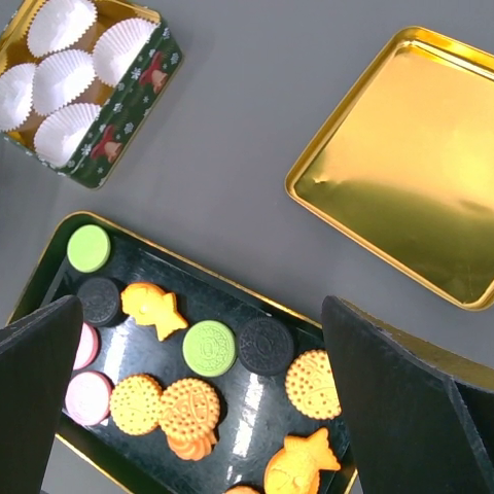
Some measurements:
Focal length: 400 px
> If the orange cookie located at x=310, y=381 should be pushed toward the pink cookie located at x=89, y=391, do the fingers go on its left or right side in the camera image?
Right.
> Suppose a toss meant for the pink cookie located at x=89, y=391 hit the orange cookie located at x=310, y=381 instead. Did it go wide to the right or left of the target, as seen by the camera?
Right.
